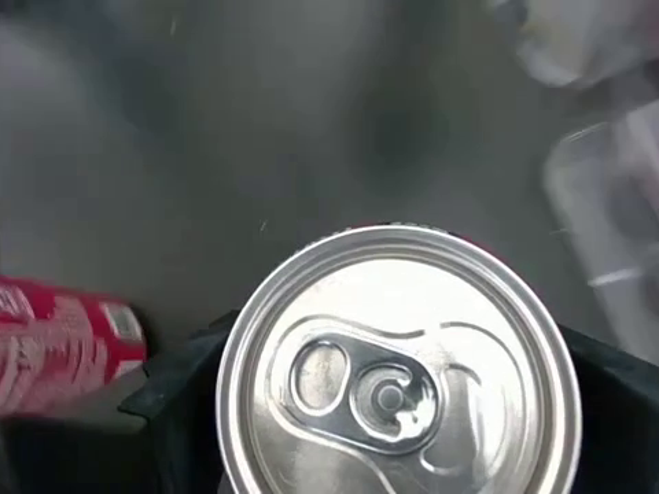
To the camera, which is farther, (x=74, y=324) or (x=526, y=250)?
(x=526, y=250)

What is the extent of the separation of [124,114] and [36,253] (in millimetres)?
104

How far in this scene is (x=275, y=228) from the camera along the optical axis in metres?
0.26

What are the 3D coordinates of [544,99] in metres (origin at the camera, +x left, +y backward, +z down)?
(-0.125, -0.253, -0.086)

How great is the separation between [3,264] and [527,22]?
1.173ft

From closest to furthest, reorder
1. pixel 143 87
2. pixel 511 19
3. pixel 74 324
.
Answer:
pixel 74 324
pixel 511 19
pixel 143 87

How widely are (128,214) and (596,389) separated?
0.27 meters

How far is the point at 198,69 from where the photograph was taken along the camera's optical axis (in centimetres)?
29.7

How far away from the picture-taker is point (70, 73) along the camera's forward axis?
31.3cm

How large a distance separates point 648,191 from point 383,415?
0.23 metres

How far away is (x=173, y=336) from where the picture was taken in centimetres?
24.9

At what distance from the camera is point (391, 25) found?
0.931 feet

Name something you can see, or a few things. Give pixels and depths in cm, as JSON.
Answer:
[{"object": "bin wall", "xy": [643, 221], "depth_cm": 22.6}]

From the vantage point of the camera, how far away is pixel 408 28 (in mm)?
281

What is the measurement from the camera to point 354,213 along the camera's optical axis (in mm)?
252

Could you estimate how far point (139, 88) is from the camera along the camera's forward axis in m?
0.30

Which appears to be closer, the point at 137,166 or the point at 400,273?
the point at 400,273

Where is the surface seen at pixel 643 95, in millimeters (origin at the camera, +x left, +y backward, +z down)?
(-178, -245, -86)
